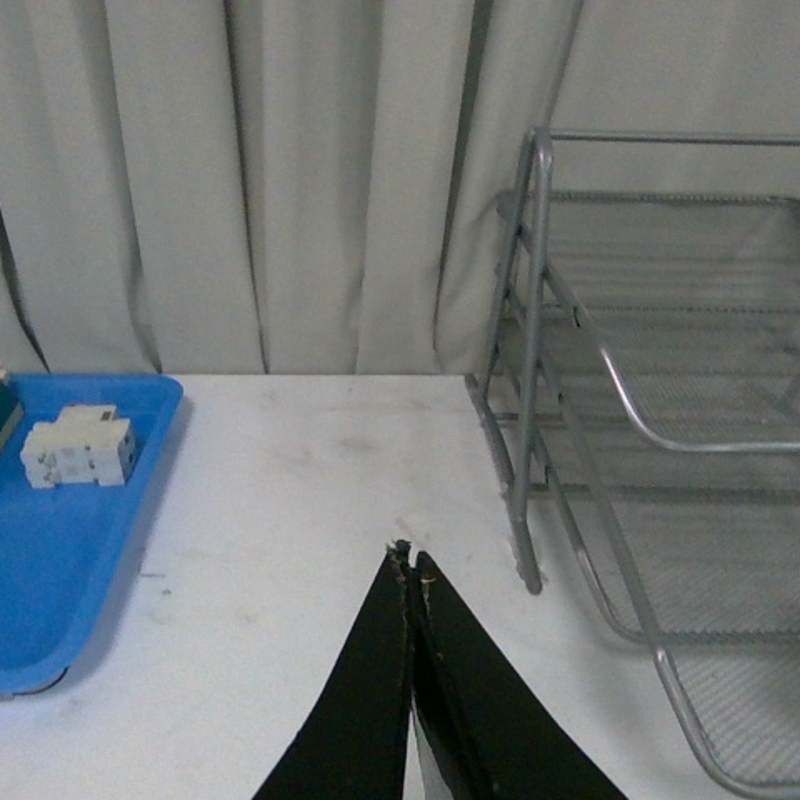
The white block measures 8.4 centimetres across.
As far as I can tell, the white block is 51.2 centimetres from the camera.
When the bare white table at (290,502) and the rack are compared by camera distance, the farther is the bare white table.
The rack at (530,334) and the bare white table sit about 22.0 centimetres from each other.
